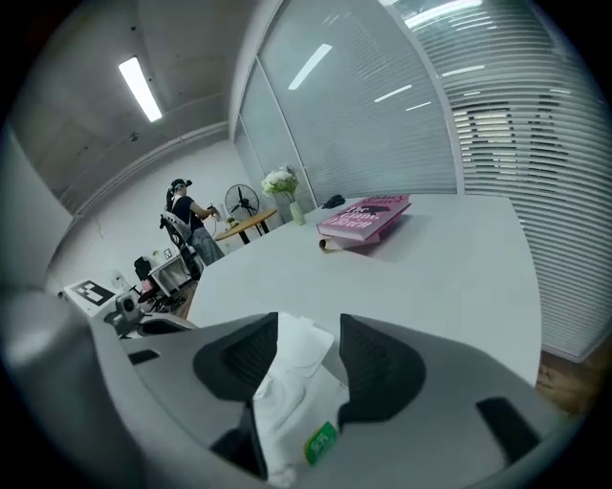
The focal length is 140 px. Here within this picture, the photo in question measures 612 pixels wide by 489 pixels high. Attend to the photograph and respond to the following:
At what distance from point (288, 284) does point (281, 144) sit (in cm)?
148.5

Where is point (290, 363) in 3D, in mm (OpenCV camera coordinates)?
(-19, 120, 121)

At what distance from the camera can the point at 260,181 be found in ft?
7.870

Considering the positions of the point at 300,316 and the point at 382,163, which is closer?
the point at 300,316

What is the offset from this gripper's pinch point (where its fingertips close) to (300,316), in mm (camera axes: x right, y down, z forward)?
(-7, 73, 128)

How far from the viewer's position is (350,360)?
3.05 inches

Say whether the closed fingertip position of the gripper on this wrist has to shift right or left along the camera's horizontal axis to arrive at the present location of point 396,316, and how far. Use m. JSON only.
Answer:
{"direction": "right", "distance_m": 0.127}

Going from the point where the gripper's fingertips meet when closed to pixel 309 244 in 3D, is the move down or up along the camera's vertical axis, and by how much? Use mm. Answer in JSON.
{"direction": "up", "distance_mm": 50}

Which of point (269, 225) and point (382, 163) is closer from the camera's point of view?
point (382, 163)

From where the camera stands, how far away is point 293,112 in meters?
0.920

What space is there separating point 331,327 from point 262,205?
10.569 ft

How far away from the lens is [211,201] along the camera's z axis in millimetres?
2748

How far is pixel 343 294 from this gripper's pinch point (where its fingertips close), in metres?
0.158

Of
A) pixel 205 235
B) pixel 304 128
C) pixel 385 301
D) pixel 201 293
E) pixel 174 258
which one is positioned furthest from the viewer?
pixel 174 258

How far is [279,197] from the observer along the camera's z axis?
6.705ft

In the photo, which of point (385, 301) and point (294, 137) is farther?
point (294, 137)

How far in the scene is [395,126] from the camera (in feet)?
1.608

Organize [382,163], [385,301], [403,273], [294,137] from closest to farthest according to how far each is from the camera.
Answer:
[385,301] < [403,273] < [382,163] < [294,137]

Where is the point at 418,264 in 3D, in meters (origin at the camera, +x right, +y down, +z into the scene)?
(0.205, 0.037, 0.232)

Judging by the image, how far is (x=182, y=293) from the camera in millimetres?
2454

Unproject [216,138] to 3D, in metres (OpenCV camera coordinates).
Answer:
(-2.138, -2.443, 2.568)

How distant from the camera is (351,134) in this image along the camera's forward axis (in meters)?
0.690

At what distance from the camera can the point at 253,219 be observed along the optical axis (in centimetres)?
203.9

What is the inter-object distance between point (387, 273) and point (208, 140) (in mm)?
4119

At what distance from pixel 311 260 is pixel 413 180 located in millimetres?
628

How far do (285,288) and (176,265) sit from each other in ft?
11.855

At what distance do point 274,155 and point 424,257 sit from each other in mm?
1772
